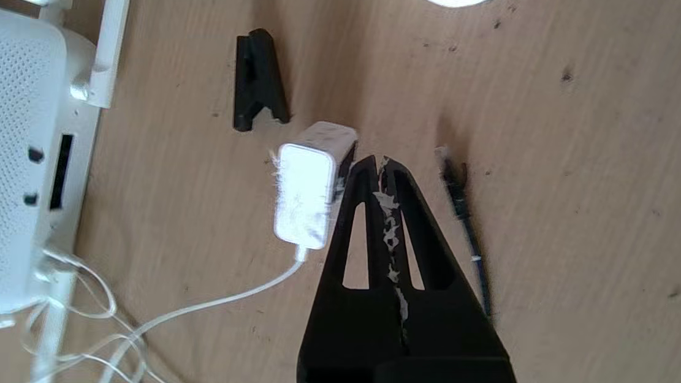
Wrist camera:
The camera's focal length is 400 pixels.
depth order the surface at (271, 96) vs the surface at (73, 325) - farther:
the surface at (73, 325)
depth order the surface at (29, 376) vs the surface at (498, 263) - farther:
the surface at (29, 376)
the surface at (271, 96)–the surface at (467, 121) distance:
0.12 m
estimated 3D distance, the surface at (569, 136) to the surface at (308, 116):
0.15 m
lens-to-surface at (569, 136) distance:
0.22 m
